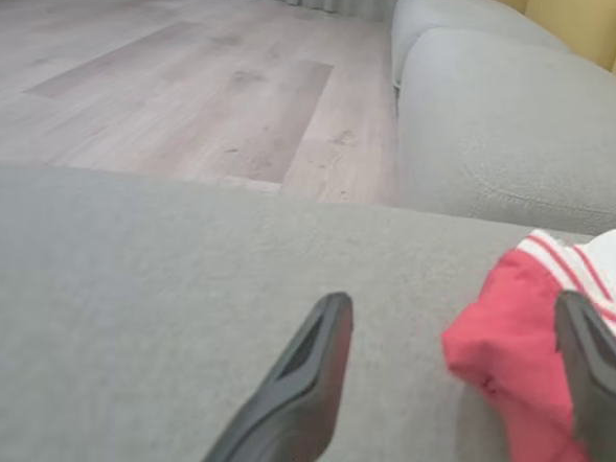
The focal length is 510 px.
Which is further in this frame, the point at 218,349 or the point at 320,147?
the point at 320,147

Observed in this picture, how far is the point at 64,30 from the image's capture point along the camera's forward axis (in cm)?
221.2

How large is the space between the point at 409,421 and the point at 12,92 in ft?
5.473

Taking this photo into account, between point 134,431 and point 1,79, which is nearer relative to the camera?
point 134,431

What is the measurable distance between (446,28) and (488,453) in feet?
4.761

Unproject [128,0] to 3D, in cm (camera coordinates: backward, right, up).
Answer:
(-285.3, -84.4, 112.2)

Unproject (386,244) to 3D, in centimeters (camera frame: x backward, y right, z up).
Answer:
(-34.1, 5.2, -0.8)

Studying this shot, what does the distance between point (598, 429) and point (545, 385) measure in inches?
3.84

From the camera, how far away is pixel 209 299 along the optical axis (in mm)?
278

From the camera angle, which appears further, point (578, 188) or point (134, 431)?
point (578, 188)

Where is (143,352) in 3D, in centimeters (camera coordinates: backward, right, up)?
(-24.5, -6.9, -5.4)

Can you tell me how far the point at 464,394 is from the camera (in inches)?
8.69

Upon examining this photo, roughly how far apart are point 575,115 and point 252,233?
1.999ft

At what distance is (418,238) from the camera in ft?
1.152

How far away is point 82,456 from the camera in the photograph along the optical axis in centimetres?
20.0

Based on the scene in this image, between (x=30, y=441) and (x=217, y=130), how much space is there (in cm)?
136.4

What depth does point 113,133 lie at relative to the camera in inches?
56.32

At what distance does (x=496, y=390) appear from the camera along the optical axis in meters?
0.192

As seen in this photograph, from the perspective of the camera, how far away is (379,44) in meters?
2.836

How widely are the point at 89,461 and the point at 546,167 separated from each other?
0.542 m

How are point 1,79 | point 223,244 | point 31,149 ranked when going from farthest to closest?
point 1,79
point 31,149
point 223,244

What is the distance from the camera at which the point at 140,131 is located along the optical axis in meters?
1.461

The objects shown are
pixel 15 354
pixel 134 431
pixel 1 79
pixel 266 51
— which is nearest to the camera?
pixel 134 431
